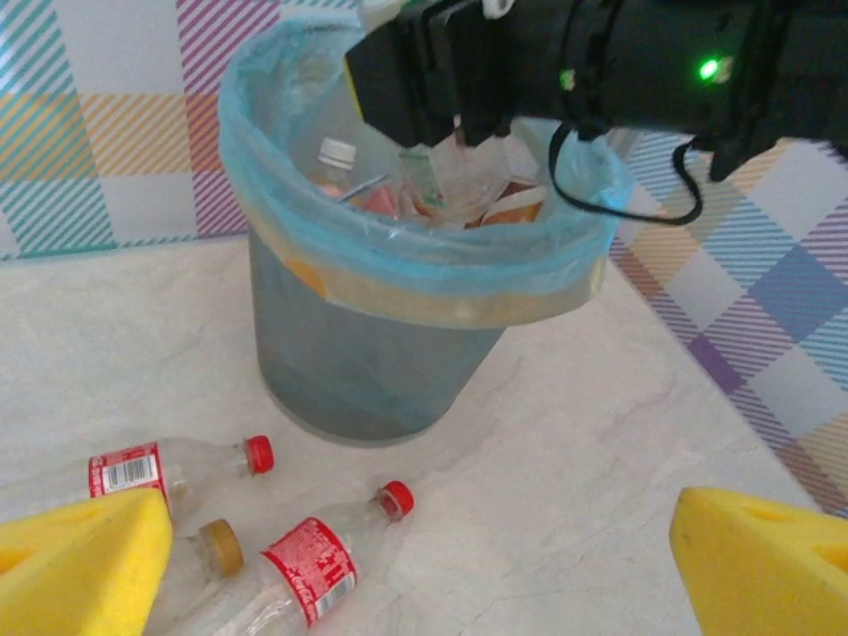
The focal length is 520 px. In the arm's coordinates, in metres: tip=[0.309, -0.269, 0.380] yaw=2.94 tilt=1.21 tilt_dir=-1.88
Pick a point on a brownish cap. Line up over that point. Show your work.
Brownish cap: at (219, 546)
Where the gripper would land: below the image
Offset right in the image ≈ -0.060 m
Offset up in the image ≈ 0.095 m
Image right, in the arm's axes = (cos(yaw), sin(yaw)) = (cos(2.94), sin(2.94)) = (-0.980, 0.200)
Image up, in the arm's axes = (-sin(yaw), cos(yaw)) = (-0.200, -0.980)
Move = offset right * image right + offset up * image up = -0.060 * (-0.980, 0.200) + 0.095 * (-0.200, -0.980) = (0.040, -0.105) m
Goal = tip + move = (0.309, -0.269) + (0.040, -0.105) = (0.349, -0.374) m
Distance to move = sqrt(0.040^2 + (-0.105)^2) = 0.112 m
Lined up to begin with (within 0.02 m)? 0.112 >= 0.02, so no
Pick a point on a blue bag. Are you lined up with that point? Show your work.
Blue bag: at (265, 172)
Where the gripper would land: below the image
Offset right in the image ≈ -0.062 m
Offset up in the image ≈ 0.208 m
Image right, in the arm's axes = (cos(yaw), sin(yaw)) = (cos(2.94), sin(2.94)) = (-0.980, 0.200)
Image up, in the arm's axes = (-sin(yaw), cos(yaw)) = (-0.200, -0.980)
Move = offset right * image right + offset up * image up = -0.062 * (-0.980, 0.200) + 0.208 * (-0.200, -0.980) = (0.019, -0.216) m
Goal = tip + move = (0.309, -0.269) + (0.019, -0.216) = (0.328, -0.485) m
Distance to move = sqrt(0.019^2 + (-0.216)^2) = 0.217 m
Lined up (within 0.02 m)? 0.217 >= 0.02, so no
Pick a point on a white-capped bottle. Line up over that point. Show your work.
White-capped bottle: at (338, 157)
Where the gripper would land: below the image
Offset right in the image ≈ -0.026 m
Offset up in the image ≈ 0.363 m
Image right, in the arm's axes = (cos(yaw), sin(yaw)) = (cos(2.94), sin(2.94)) = (-0.980, 0.200)
Image up, in the arm's axes = (-sin(yaw), cos(yaw)) = (-0.200, -0.980)
Move = offset right * image right + offset up * image up = -0.026 * (-0.980, 0.200) + 0.363 * (-0.200, -0.980) = (-0.047, -0.361) m
Goal = tip + move = (0.309, -0.269) + (-0.047, -0.361) = (0.262, -0.630) m
Distance to move = sqrt((-0.047)^2 + (-0.361)^2) = 0.364 m
Lined up to begin with (within 0.02 m)? 0.364 >= 0.02, so no
